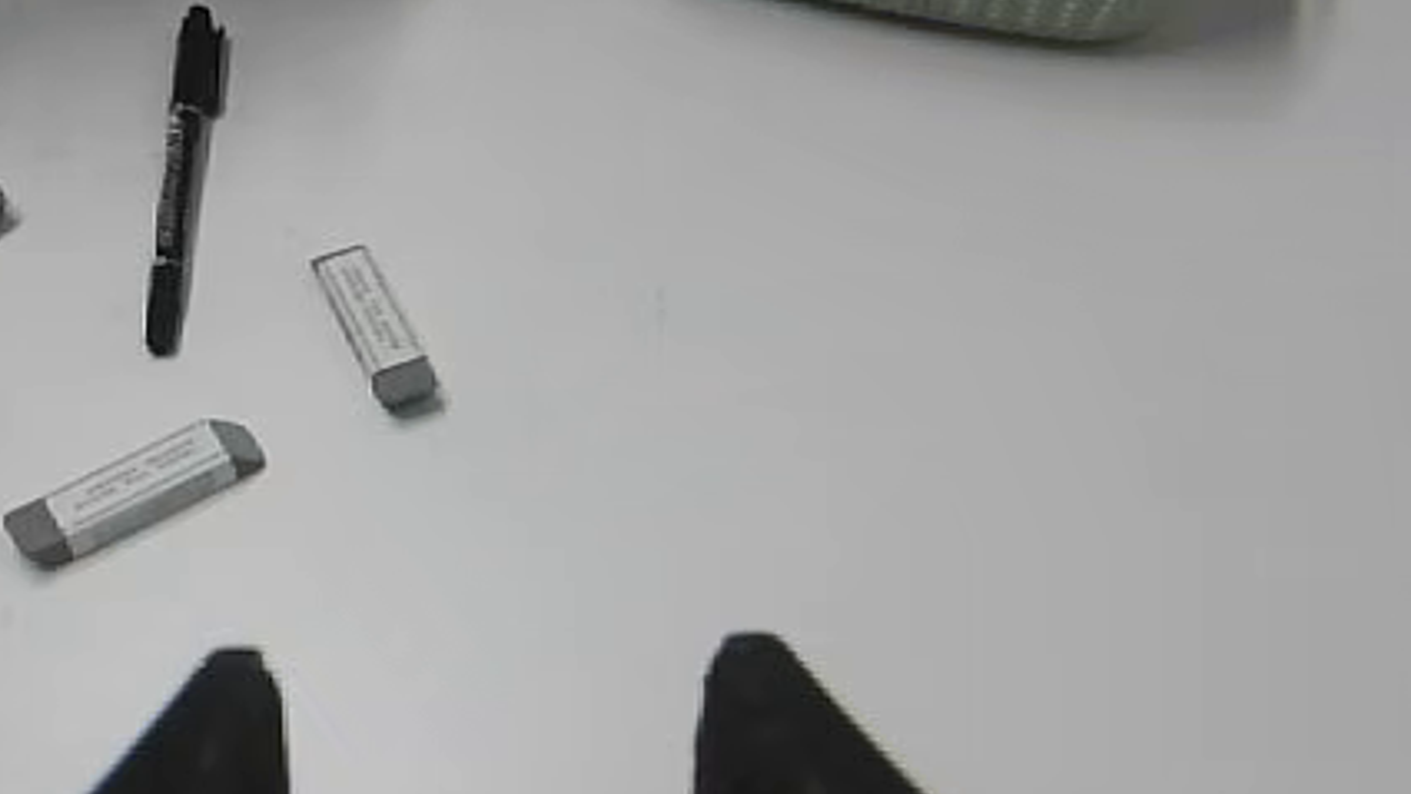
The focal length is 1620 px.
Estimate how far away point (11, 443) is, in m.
0.409
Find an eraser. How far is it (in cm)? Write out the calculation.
Location: (210, 460)
Opposite edges: (22, 548), (252, 436)
Size in pixels = sqrt((252 - 22)^2 + (548 - 436)^2) = 256 px
True size: about 6.0 cm
Distance = focal length * true size / size in pixels = 1620 * 6.0 / 256 = 38.0 cm
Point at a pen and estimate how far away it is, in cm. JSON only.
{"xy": [200, 48], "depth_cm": 48.8}
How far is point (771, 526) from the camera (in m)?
0.390
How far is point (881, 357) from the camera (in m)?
0.423
